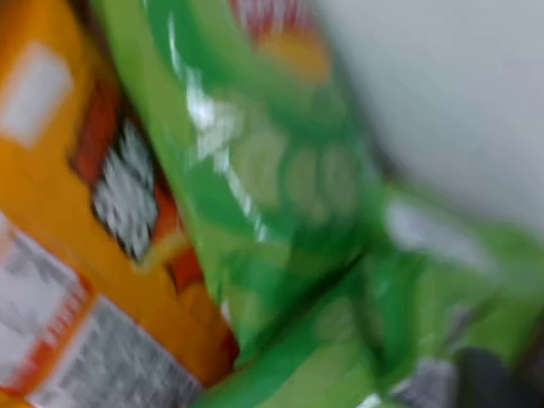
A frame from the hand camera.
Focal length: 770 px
Q1. Kindly provide the distance between the point at [349, 157] and the point at [481, 165]. In centimetres, please. Return JSON.
A1. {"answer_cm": 6.8}

Q2. I want to know how far the point at [349, 157] is from the camera. In centimetres, please. Return JSON.
A2. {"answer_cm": 30.3}

Q3. distance the point at [472, 162] and the point at [430, 240]
In centimetres, please. Return JSON.
A3. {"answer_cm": 7.0}

Q4. What depth would a depth sensor at the camera report for the point at [472, 162]? In centimetres, please. Return JSON.
A4. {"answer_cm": 33.5}

Q5. Estimate how far from the lens the point at [369, 118] is. In centimetres, please. Return JSON.
A5. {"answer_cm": 35.2}

Q6. depth of the point at [430, 240]
In centimetres, please. Return JSON.
A6. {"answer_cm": 28.0}

Q7. Depth-wise, which is further back, the point at [481, 165] or the point at [523, 300]? Return JSON.
A7. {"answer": "point at [481, 165]"}

Q8. Say the depth of the point at [195, 91]. In centimetres, please. Return JSON.
A8. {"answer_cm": 27.5}

